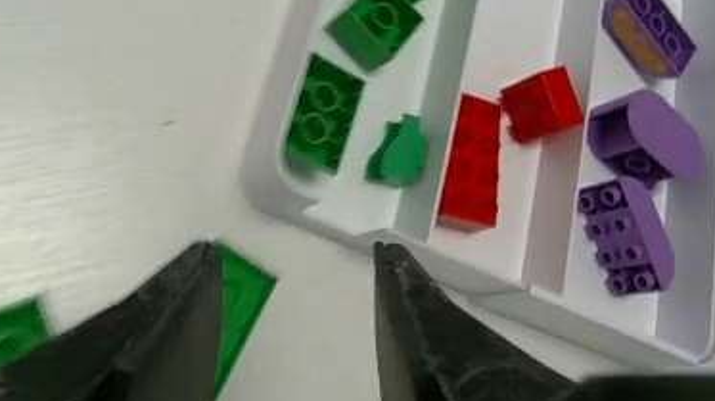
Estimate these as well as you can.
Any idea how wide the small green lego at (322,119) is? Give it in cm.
2.6 cm
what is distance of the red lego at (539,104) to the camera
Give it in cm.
38.6 cm
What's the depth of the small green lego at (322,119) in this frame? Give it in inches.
12.8 in
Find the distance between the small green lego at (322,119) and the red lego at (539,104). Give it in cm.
12.7 cm
